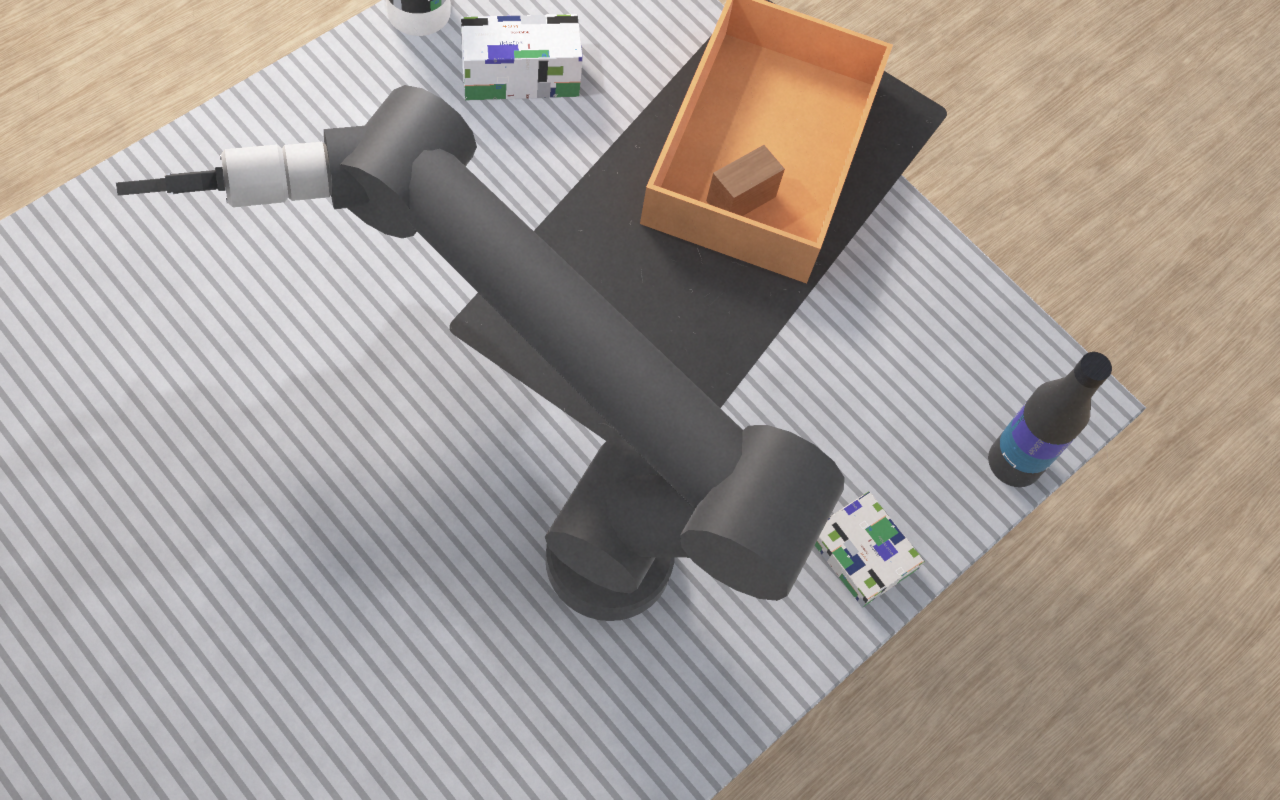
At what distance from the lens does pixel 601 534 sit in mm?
1291

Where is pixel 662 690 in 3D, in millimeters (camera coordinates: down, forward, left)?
(284, 1415, -22)

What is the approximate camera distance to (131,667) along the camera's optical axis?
1.377 meters

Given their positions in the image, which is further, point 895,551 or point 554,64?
point 554,64

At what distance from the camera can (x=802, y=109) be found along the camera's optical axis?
1.725m

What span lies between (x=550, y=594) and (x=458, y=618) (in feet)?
0.308

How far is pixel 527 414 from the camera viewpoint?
5.010 feet

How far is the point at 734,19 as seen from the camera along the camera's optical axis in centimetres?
173.5

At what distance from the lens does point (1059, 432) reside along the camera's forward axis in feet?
4.652

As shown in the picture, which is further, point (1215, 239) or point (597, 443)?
point (1215, 239)

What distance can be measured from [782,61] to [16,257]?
902 mm

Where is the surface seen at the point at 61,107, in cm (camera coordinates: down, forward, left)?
(-49.1, 243.0, 97.1)

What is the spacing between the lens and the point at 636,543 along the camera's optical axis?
1.278 m

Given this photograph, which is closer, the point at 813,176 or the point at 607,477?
the point at 607,477

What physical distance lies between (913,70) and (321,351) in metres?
1.484

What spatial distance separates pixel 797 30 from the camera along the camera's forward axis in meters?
1.714

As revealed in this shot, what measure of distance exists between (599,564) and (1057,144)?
1613mm

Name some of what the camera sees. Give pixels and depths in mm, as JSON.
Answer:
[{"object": "block", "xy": [746, 182], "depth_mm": 1605}, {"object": "box", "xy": [521, 56], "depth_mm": 1632}]
